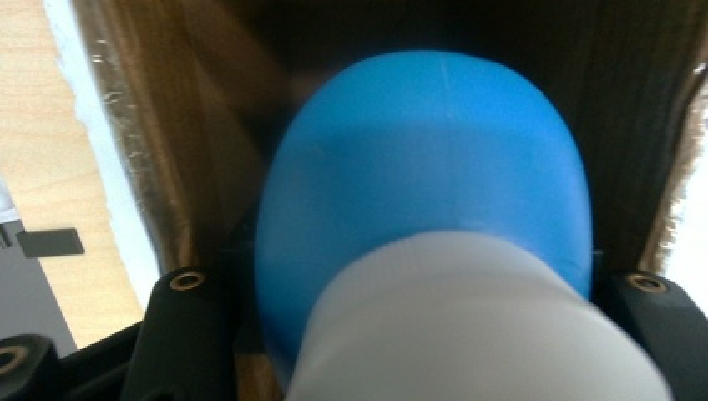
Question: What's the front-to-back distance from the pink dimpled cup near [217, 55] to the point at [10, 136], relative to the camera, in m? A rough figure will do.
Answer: The camera can't see the pink dimpled cup from here.

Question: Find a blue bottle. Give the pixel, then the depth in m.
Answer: [426, 167], 0.07 metres

